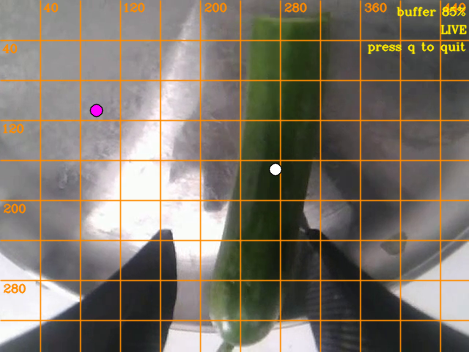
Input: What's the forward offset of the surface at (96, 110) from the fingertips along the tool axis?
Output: ~2.0 in
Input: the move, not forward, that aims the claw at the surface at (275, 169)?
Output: 0.4 in right, then 1.3 in up
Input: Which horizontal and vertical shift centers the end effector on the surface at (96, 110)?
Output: 2.4 in left, then 1.5 in up
